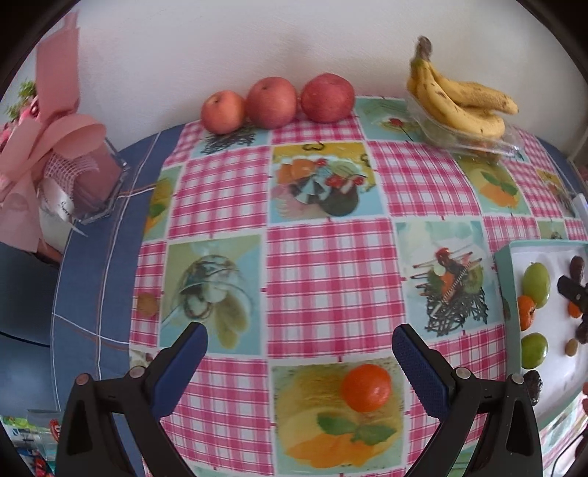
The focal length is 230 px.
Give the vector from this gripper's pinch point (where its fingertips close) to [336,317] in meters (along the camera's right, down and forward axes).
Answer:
(0.033, 0.016, 0.054)

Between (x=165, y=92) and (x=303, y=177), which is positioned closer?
(x=303, y=177)

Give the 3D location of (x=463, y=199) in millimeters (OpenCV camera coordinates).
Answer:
(191, -68, 202)

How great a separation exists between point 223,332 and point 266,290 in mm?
56

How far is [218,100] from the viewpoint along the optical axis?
247 mm

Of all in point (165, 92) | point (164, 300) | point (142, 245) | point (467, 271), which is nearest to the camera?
point (467, 271)

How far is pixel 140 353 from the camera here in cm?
18.8

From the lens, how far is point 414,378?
0.079 metres

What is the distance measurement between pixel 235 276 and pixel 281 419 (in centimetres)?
13.8

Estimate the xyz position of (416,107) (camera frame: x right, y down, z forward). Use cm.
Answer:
(15.3, -19.4, 21.2)

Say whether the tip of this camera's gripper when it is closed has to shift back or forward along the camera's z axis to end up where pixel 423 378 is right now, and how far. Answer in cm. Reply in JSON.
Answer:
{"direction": "back", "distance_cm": 5.9}

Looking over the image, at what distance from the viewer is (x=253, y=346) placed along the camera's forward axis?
183 mm

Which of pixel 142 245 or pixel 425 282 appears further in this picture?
pixel 142 245

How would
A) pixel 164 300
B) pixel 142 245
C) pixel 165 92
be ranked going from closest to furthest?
pixel 164 300
pixel 142 245
pixel 165 92

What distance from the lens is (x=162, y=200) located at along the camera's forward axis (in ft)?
0.824

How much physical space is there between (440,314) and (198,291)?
0.232 metres

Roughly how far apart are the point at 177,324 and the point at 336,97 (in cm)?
32.1

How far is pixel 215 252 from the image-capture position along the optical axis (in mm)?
218

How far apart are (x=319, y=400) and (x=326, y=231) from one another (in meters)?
0.153

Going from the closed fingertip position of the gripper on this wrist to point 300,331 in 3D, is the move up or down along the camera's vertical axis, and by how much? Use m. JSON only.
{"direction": "down", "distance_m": 0.028}

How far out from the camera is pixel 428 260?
0.190m

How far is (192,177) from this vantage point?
256mm

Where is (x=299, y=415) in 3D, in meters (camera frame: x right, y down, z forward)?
(0.002, 0.133, 0.157)

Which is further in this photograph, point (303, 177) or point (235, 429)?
point (303, 177)

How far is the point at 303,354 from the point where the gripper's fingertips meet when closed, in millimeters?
65

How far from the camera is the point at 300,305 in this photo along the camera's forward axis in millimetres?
191

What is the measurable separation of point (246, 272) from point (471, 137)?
0.993ft
